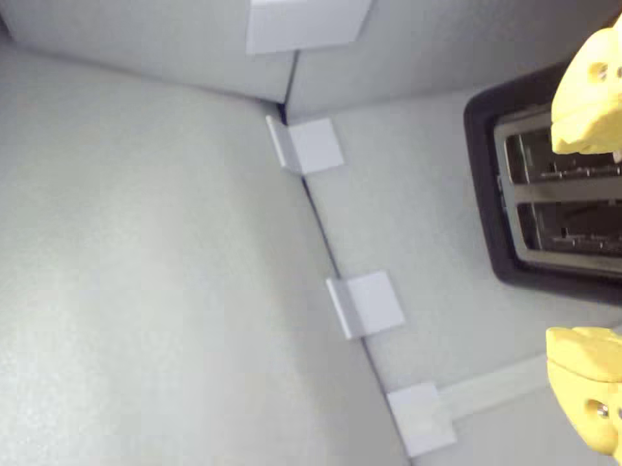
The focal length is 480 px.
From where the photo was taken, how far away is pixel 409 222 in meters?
0.61

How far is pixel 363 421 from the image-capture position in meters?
0.48

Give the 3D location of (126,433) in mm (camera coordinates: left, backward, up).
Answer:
(129, -337, -141)

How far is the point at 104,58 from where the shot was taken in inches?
17.39

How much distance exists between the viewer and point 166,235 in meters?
0.42

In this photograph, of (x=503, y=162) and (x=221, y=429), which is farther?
(x=503, y=162)

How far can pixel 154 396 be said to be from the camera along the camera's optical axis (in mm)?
359

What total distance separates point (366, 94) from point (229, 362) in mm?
386

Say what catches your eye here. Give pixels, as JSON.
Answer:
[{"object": "toaster", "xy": [479, 194]}]

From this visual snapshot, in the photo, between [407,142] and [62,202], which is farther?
[407,142]

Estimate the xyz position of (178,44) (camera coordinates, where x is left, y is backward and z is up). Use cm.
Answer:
(12.2, -45.0, 17.4)

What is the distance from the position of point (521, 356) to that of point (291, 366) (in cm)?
30.5

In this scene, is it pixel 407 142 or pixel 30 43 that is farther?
pixel 407 142

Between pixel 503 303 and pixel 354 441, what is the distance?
0.27 m

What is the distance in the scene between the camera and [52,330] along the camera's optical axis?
13.45 inches

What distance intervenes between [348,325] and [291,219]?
13.3 centimetres

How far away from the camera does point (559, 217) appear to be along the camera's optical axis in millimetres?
500

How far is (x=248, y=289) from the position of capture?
438 mm
